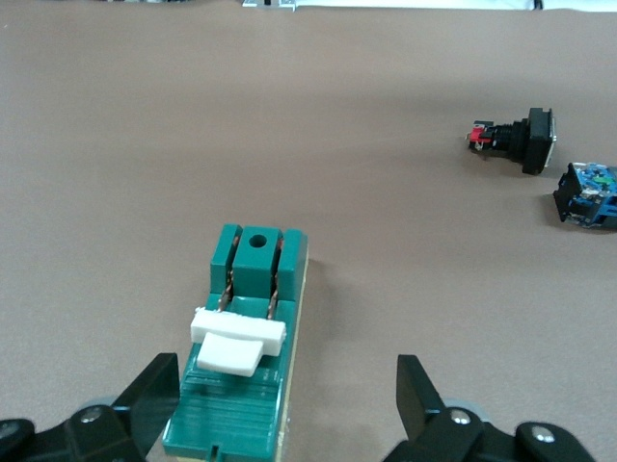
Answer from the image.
How far off is pixel x=224, y=212 from whoever took this picture?
1. 269 mm
2. 146 mm
1
Is pixel x=441, y=269 further away from the camera than pixel x=156, y=362?
1. No
2. Yes
2
Depth comparison between pixel x=567, y=191 and pixel x=234, y=31: which is farther?
1. pixel x=567, y=191
2. pixel x=234, y=31
2
Distance of pixel x=185, y=403 from the lens?
1. 84 mm
2. 262 mm
3. 462 mm
4. 149 mm
4
Pixel x=441, y=269 is how far from pixel x=185, y=403?
1. 36 mm
2. 164 mm
3. 77 mm
2
